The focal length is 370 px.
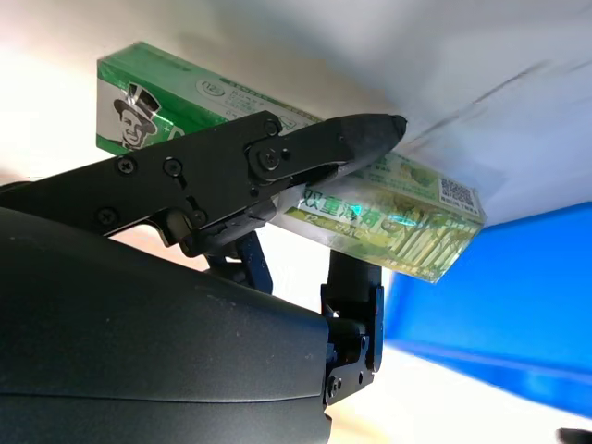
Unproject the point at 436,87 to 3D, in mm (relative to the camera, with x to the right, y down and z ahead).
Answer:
(45, -46, 123)

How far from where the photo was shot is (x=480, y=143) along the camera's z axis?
144 millimetres

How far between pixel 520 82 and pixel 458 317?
0.404 ft

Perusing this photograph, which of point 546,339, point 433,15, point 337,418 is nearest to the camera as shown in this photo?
point 433,15

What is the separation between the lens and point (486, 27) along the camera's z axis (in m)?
0.100

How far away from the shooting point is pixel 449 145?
0.492ft

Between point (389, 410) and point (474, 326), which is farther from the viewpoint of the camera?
point (389, 410)

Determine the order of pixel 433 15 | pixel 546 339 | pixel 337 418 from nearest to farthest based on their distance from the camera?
pixel 433 15, pixel 546 339, pixel 337 418

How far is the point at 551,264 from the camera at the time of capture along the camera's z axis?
157mm

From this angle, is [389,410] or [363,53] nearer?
[363,53]

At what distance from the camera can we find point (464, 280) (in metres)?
0.204

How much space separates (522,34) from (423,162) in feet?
0.232

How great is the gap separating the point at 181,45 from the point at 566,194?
0.564ft

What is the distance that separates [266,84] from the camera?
0.144 metres

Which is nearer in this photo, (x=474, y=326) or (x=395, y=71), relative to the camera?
(x=395, y=71)

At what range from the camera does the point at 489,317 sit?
17.2 cm

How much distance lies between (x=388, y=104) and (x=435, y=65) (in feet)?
0.080

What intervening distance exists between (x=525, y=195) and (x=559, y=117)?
0.178 ft

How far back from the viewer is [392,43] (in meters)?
0.112

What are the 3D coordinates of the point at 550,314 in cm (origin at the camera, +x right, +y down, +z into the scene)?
(9.9, 3.7, 14.5)

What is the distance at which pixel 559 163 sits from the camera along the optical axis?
14.2 cm

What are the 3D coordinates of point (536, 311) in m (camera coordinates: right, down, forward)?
(0.098, 0.037, 0.151)
